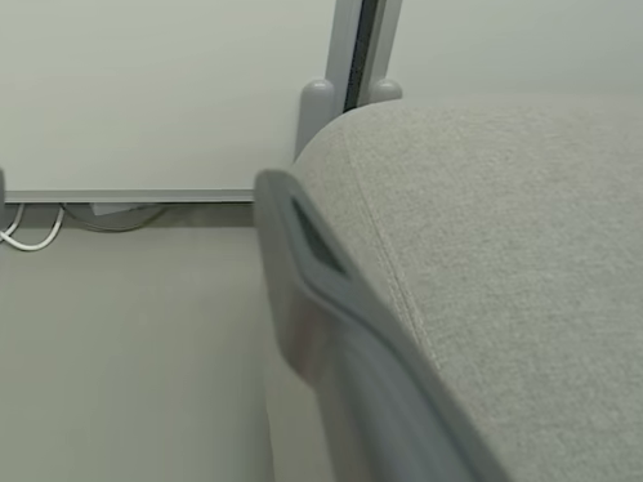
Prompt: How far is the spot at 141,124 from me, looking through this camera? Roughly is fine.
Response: Approximately 0.75 metres

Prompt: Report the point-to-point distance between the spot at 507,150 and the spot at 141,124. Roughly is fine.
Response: Approximately 0.46 metres

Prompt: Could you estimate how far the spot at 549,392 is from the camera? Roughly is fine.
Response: Approximately 0.30 metres

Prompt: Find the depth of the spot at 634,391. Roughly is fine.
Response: Approximately 0.30 metres

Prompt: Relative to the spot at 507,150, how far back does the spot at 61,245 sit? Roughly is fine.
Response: Approximately 0.37 metres

